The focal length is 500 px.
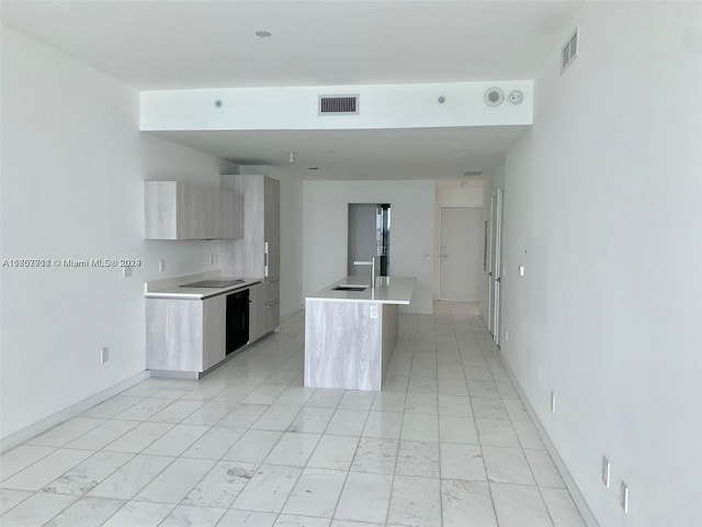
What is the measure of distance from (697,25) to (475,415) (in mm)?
3190

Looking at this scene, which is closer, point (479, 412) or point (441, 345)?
point (479, 412)

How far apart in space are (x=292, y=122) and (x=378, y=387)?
259cm

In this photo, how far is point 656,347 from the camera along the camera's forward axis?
176 centimetres

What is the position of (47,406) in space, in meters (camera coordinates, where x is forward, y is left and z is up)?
(3.63, 2.22, -1.05)

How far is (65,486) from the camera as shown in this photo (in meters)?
2.83

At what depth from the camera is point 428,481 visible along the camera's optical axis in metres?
2.93

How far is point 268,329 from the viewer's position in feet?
22.2

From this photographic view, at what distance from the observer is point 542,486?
9.43 feet

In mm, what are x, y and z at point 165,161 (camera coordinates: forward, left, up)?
(5195, 1946, 1062)

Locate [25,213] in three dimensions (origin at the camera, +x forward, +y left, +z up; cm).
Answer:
(340, 223, 34)

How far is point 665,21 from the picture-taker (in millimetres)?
1756

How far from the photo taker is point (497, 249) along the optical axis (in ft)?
21.9

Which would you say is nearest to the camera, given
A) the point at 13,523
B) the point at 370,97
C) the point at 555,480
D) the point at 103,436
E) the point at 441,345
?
the point at 13,523

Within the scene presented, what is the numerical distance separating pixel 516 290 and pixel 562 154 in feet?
6.25

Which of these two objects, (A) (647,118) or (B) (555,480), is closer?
(A) (647,118)

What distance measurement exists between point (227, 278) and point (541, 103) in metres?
4.33

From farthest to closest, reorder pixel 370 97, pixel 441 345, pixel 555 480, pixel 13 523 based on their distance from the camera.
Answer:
pixel 441 345, pixel 370 97, pixel 555 480, pixel 13 523

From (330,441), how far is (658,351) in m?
2.34

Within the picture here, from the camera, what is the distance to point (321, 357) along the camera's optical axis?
189 inches

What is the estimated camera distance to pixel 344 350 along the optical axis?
15.7 feet

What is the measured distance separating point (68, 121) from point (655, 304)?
13.2 feet

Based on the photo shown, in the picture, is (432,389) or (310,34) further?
(432,389)
